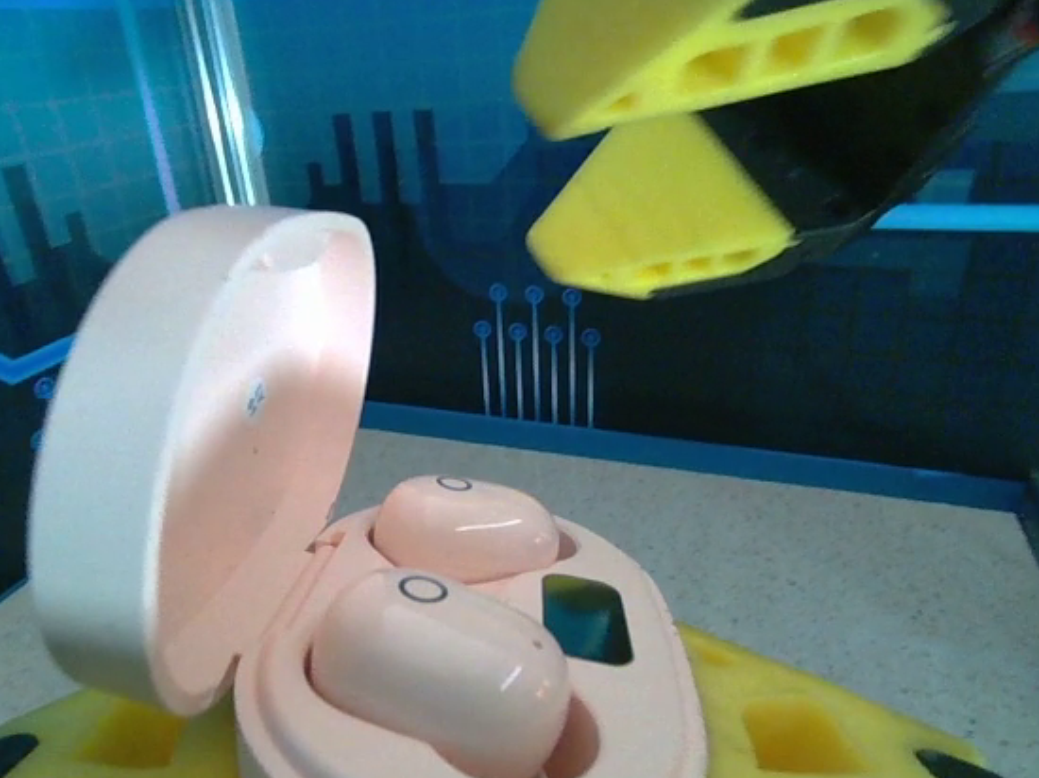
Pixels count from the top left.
> Planning a pinch grasp on the earbud near x=416, y=654: how wide is it? Roughly is fine. Spell it out.
Eleven millimetres
> Give me the range from the camera to the earbud near x=416, y=654. Roughly is fine. Spell it out.
Fifty-one millimetres
> How long would the earbud near x=416, y=654 be if I held it up to a ruler? Roughly is fine. Spell it out.
Nineteen millimetres
